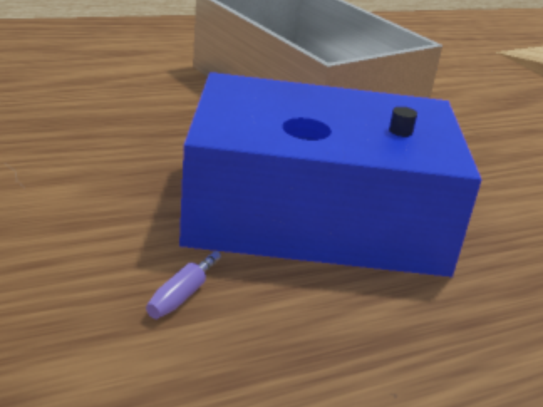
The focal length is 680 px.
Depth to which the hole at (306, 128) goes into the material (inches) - 0.3 inches
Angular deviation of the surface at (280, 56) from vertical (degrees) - 0°
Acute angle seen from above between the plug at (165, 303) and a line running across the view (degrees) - 60°
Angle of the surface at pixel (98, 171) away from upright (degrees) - 90°
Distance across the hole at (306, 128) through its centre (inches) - 0.7 inches
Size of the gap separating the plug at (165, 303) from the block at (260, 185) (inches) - 0.3 inches
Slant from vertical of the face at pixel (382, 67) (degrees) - 0°
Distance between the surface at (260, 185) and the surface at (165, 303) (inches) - 2.1 inches
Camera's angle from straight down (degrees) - 57°
